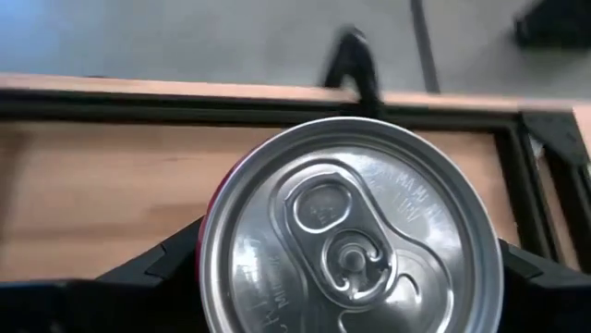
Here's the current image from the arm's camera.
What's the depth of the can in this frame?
about 6.5 centimeters

